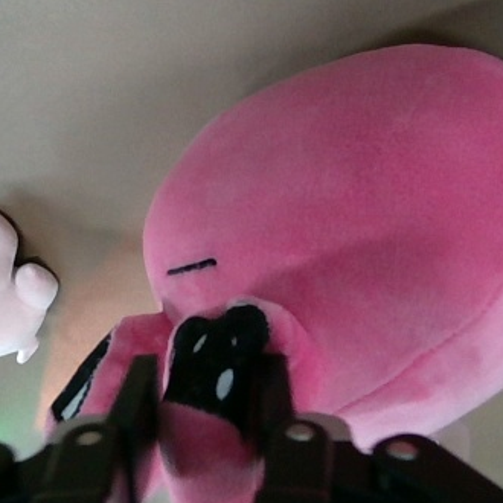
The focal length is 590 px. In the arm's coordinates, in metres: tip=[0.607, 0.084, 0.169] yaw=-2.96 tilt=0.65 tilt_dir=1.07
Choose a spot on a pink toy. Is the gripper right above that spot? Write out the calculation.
Pink toy: at (389, 221)
Spot straight below the gripper: (207, 386)
Offset right in the picture: about 0.034 m
Offset up in the picture: about 0.024 m
Picture right, in the arm's axes = (cos(yaw), sin(yaw)) = (cos(-2.96), sin(-2.96)) = (-0.984, -0.181)
Picture up, in the arm's axes = (-sin(yaw), cos(yaw)) = (0.181, -0.984)
Move = offset right * picture right + offset up * picture up = 0.034 * (-0.984, -0.181) + 0.024 * (0.181, -0.984) = (-0.029, -0.030) m
Goal = tip + move = (0.607, 0.084) + (-0.029, -0.030) = (0.578, 0.054) m
Distance to move = sqrt((-0.029)^2 + (-0.030)^2) = 0.042 m
Lined up (within 0.02 m)? 0.042 >= 0.02, so no
